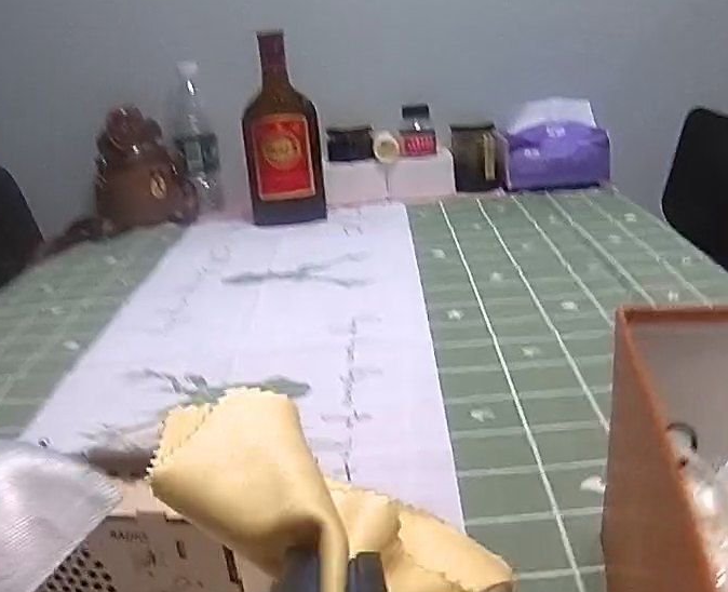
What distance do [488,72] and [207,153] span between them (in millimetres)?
431

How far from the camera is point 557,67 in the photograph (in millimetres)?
1164

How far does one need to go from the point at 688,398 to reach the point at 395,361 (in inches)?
11.20

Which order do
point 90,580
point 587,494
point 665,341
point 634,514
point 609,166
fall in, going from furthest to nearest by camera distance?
point 609,166 > point 587,494 > point 665,341 > point 90,580 > point 634,514

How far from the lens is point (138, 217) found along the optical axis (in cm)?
113.1

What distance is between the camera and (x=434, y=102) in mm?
1181

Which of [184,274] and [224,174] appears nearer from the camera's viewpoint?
[184,274]

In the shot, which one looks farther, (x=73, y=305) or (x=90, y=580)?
(x=73, y=305)

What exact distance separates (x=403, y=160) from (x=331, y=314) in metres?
0.464

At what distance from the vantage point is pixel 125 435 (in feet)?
1.733

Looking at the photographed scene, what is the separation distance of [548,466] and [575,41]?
34.54 inches

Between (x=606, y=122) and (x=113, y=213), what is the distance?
2.439 feet

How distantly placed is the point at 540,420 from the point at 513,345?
12.5 cm

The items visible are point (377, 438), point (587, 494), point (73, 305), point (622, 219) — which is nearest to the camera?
point (587, 494)

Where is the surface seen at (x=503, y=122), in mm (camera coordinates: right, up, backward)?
(209, 262, -1188)

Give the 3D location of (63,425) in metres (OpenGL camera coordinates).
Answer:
(-0.217, -0.090, -0.551)

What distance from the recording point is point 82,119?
119.0 cm

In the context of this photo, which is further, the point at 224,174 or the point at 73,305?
the point at 224,174

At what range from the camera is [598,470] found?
439 millimetres

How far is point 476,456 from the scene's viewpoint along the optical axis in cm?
46.6

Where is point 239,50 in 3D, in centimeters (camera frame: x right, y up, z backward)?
(-18.2, 36.8, -116.0)

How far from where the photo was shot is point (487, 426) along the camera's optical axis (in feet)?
1.640

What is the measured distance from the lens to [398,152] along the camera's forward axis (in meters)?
1.135
